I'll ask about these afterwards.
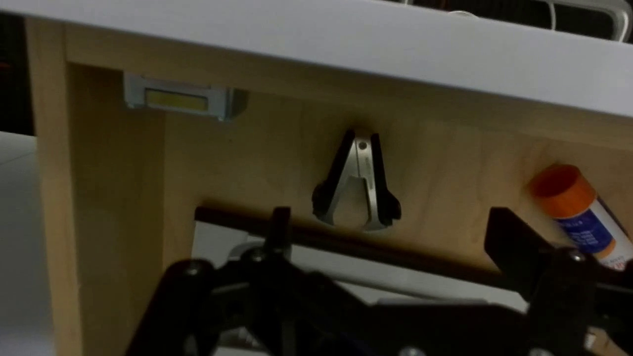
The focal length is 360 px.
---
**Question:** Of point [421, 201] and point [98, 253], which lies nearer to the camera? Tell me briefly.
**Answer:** Point [98, 253], I think.

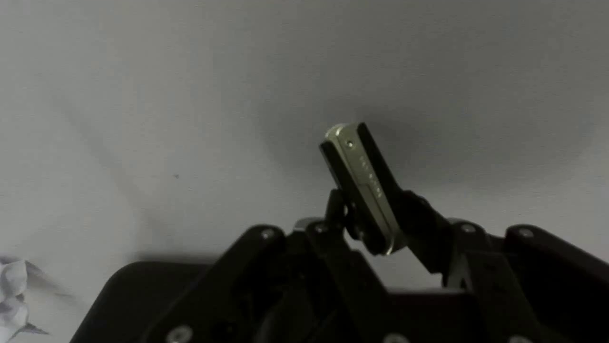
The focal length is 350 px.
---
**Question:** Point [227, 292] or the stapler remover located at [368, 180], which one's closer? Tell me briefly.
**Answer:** Closer: point [227, 292]

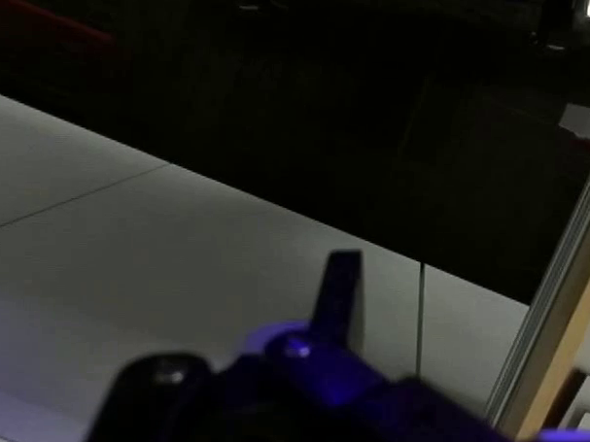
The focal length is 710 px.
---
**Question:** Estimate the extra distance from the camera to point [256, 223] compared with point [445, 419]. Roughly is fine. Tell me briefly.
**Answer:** 965 millimeters farther.

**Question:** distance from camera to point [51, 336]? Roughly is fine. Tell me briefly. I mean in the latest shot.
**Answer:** The camera is 589 millimeters from point [51, 336].

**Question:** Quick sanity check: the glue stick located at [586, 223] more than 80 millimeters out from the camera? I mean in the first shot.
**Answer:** yes

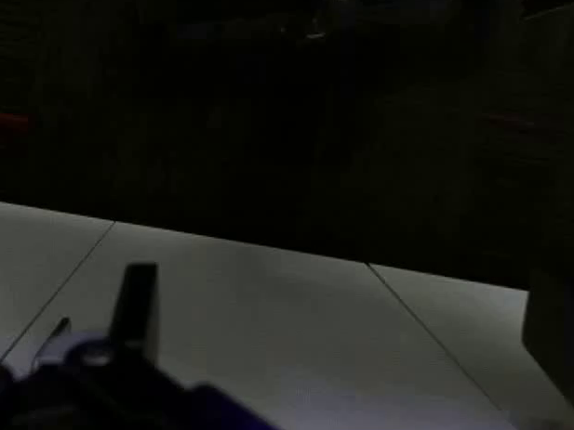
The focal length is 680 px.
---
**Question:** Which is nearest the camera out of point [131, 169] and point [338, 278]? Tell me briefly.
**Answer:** Point [338, 278], it seems.

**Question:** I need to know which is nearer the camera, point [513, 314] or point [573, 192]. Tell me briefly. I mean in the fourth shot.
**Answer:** Point [513, 314] is closest.

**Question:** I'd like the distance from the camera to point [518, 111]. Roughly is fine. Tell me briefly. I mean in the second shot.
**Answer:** I'd estimate 142 millimeters.

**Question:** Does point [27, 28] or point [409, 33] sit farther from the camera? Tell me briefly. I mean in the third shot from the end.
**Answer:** I think point [27, 28].

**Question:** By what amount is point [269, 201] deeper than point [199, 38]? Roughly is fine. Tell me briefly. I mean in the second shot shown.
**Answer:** Around 68 millimeters, I think.

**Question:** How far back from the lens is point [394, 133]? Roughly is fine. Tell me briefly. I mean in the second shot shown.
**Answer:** Point [394, 133] sits about 159 millimeters away.

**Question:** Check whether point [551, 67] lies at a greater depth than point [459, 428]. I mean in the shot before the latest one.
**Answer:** yes

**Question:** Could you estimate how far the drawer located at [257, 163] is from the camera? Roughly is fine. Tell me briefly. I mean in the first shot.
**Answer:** Depth: 213 millimeters.

